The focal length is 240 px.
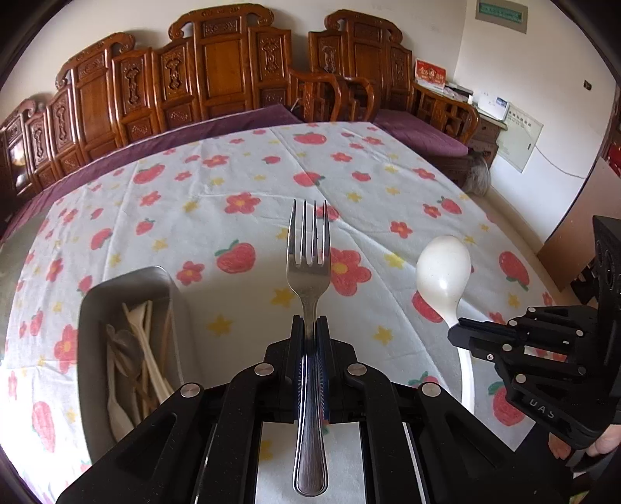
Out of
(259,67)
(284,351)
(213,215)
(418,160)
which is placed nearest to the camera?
(284,351)

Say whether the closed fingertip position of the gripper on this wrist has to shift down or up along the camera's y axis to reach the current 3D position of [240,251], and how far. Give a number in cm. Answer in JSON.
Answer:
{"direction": "up", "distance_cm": 5.0}

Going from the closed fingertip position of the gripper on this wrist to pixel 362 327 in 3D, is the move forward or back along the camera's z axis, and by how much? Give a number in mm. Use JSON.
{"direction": "forward", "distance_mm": 103}

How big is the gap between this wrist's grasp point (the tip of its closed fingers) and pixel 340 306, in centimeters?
12.2

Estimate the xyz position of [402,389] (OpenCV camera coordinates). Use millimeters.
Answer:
(33, 45, 72)

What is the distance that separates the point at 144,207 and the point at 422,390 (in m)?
0.448

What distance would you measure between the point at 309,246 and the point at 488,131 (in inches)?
66.16

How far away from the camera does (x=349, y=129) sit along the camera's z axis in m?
0.578

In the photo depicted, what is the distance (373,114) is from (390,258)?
66.2cm

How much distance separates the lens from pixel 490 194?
1.384 metres

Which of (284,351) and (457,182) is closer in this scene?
(284,351)

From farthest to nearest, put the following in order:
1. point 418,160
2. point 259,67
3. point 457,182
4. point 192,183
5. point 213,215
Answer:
point 457,182 → point 259,67 → point 418,160 → point 192,183 → point 213,215

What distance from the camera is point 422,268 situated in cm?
16.6

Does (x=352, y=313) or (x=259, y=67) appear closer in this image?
(x=352, y=313)

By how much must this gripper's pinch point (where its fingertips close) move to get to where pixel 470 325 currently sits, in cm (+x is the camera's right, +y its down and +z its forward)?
(11.6, 0.9, 1.0)

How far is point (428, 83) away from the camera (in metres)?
1.130

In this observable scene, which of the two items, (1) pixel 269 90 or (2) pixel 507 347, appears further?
(1) pixel 269 90

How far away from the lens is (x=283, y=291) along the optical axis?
255 mm

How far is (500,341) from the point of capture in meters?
0.115

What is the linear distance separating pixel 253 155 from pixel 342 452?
1.647 ft

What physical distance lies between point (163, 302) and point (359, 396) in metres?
0.240

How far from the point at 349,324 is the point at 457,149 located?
1.098 m

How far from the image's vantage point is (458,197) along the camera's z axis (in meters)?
0.409

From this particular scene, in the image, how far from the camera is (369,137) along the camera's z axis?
0.552m

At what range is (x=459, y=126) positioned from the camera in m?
0.961

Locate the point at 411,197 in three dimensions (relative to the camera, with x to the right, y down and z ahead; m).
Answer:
(0.182, -0.119, 0.388)

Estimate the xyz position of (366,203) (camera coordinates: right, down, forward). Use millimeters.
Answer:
(89, -96, 363)
